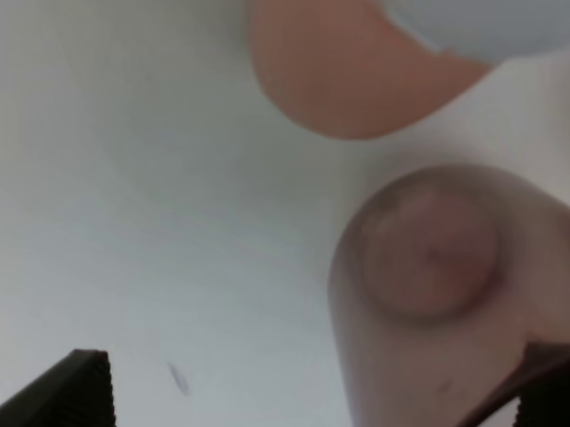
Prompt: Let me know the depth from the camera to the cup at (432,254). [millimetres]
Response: 177 mm

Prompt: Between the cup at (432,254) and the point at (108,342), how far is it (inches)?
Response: 3.7 in

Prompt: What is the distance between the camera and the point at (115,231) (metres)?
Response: 0.171 m

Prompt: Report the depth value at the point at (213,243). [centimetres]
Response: 17.4 cm

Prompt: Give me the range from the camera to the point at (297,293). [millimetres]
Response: 181 mm

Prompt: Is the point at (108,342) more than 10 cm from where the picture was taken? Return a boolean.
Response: true

